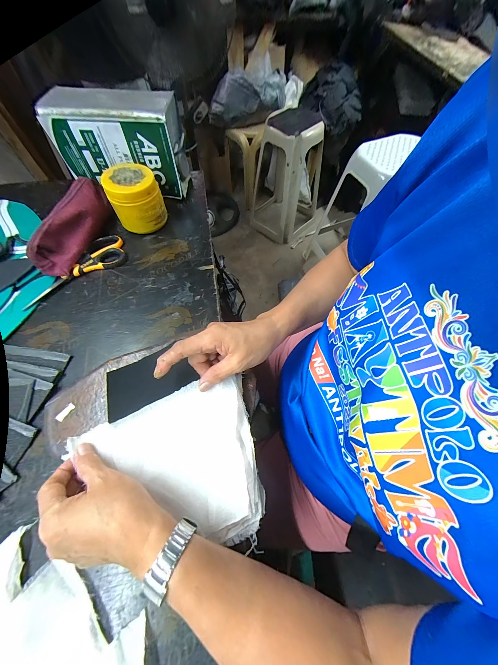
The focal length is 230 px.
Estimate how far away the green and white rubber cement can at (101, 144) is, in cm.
48.8
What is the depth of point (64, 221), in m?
0.41
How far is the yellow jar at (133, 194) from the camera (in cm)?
45.8
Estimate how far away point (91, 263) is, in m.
0.42
